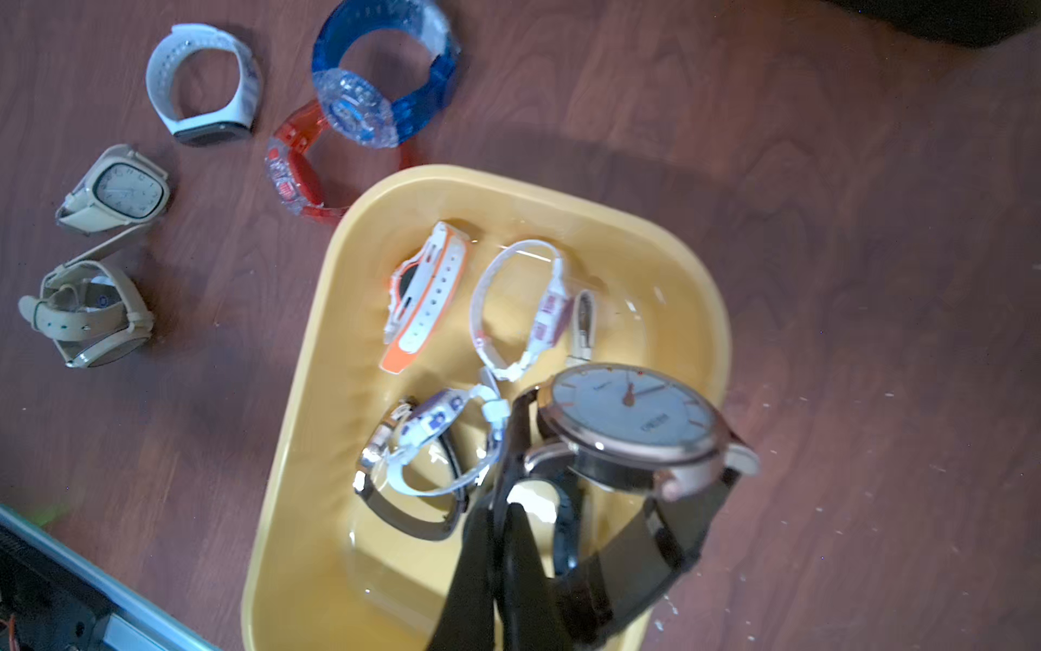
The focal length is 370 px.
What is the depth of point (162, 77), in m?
0.228
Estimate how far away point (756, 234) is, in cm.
18.9
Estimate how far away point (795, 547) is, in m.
0.192
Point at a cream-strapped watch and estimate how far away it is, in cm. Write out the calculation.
Location: (121, 195)
Edge pixels: (88, 234), (150, 161)
Apparent span = sqrt((150 - 88)^2 + (234 - 161)^2) = 96 px
Physical span ≈ 6.4 cm
Depth = focal length * physical span / apparent span = 370 * 6.4 / 96 = 24.7 cm
